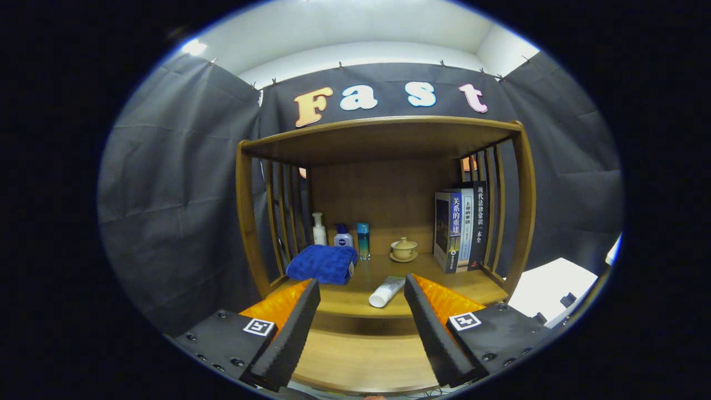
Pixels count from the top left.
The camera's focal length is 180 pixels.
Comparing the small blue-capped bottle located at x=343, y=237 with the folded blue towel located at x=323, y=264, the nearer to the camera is the folded blue towel.
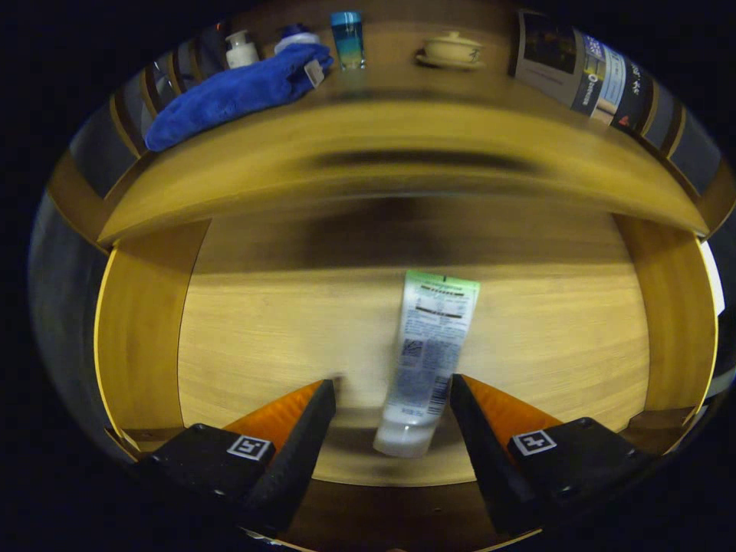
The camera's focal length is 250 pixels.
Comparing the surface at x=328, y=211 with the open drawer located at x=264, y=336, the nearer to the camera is the open drawer located at x=264, y=336.
